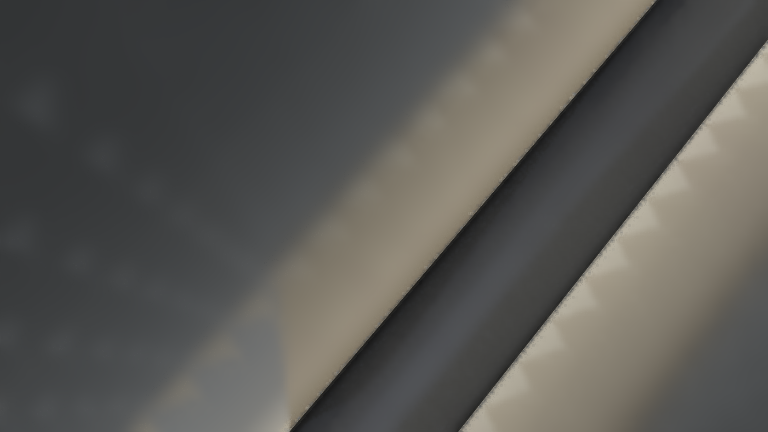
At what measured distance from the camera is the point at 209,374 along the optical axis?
19.6 centimetres

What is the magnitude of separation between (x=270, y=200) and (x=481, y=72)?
0.112 m

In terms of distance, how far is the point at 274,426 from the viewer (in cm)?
39.6

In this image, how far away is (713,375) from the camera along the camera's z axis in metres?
0.135

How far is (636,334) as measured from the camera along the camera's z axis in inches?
8.55

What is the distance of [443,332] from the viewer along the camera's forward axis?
19.68 inches

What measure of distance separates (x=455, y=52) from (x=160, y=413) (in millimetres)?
138

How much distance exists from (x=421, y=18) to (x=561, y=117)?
16.99 inches

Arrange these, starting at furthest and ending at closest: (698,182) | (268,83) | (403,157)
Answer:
1. (698,182)
2. (403,157)
3. (268,83)

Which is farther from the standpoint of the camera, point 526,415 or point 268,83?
point 526,415

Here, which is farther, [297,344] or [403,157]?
[297,344]

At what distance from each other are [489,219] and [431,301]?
8.6cm

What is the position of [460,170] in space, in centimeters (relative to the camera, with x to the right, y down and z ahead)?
(4.0, -2.4, 32.3)

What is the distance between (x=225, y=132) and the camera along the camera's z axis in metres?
0.106

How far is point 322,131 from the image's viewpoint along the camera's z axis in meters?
0.140

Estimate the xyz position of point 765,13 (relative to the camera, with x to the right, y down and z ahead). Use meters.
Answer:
(0.351, -0.186, 0.565)

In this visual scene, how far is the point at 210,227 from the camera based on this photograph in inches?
4.96

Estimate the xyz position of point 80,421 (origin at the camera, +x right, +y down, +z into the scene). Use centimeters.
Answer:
(-6.8, 4.6, 13.8)

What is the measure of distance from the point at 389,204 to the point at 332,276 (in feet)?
0.121

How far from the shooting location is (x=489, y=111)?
28.1cm

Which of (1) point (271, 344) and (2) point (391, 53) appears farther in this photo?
(1) point (271, 344)

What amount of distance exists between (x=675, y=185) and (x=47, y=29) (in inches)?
16.02

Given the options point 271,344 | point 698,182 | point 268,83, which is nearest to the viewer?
point 268,83
